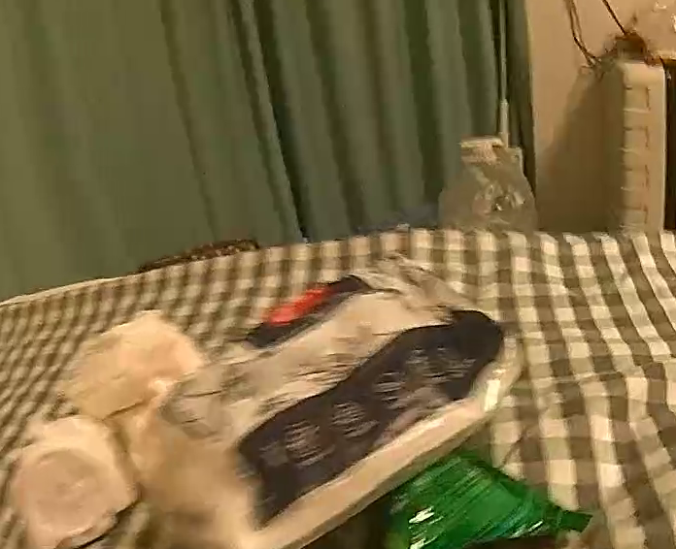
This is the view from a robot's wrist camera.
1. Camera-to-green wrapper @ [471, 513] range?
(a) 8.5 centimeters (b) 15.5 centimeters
(b)
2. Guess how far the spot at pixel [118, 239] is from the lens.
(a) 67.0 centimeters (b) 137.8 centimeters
(b)
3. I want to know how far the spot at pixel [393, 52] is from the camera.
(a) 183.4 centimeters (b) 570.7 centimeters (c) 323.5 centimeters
(a)
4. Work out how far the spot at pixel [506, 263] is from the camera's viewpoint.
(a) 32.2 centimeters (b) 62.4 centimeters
(a)
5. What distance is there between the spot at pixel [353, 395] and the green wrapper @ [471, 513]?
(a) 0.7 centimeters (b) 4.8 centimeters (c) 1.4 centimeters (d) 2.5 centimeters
(b)
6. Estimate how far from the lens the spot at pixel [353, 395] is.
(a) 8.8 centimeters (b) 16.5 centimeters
(b)
